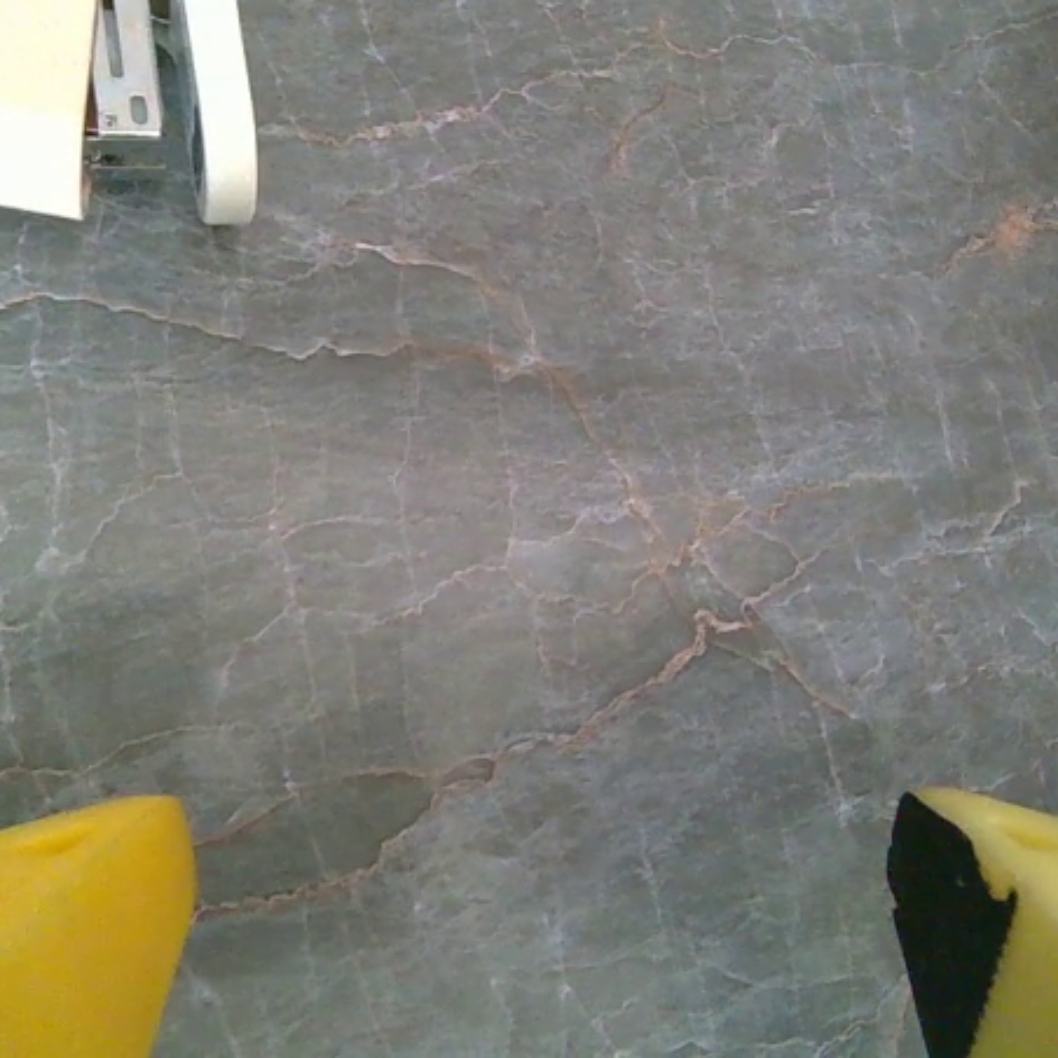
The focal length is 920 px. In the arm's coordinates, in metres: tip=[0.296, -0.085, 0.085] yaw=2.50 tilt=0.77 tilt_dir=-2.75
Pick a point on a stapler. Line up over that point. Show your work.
Stapler: at (73, 5)
Spot straight below the gripper: (352, 770)
Error right in the picture ~ -0.052 m
Error up in the picture ~ 0.116 m
Picture right, in the arm's axes = (cos(yaw), sin(yaw)) = (cos(2.50), sin(2.50)) = (-0.801, 0.598)
Picture up, in the arm's axes = (-sin(yaw), cos(yaw)) = (-0.598, -0.801)
Move = error right * picture right + error up * picture up = -0.052 * (-0.801, 0.598) + 0.116 * (-0.598, -0.801) = (-0.028, -0.124) m
Target = tip + move = (0.296, -0.085) + (-0.028, -0.124) = (0.268, -0.209) m
Distance to move = sqrt((-0.028)**2 + (-0.124)**2) = 0.127 m
Lined up before moving (within 0.02 m)? 0.127 >= 0.02, so no
